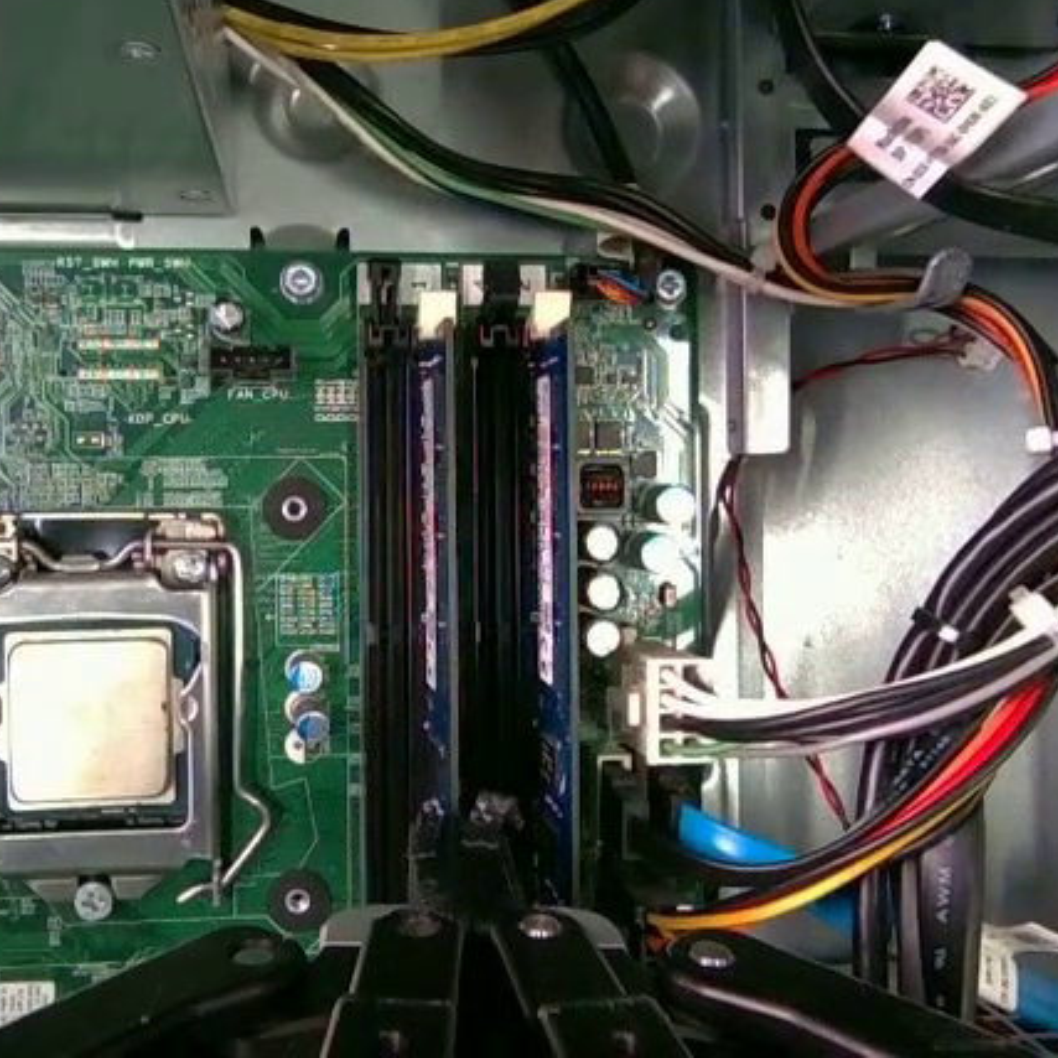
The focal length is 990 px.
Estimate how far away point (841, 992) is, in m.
0.09
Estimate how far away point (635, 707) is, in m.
0.17
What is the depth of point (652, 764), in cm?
18.2
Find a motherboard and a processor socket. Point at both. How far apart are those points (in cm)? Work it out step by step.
Motherboard: at (80, 390), depth ~ 18.6 cm
Processor socket: at (90, 714), depth ~ 17.9 cm
Difference in the image plane ~ 6.0 cm
Depth difference = 18.6 - 17.9 = 0.7 cm
Straight-line distance = sqrt(difference in the image plane**2 + depth difference**2) = sqrt(6.0**2 + 0.7**2) = 6.0 cm
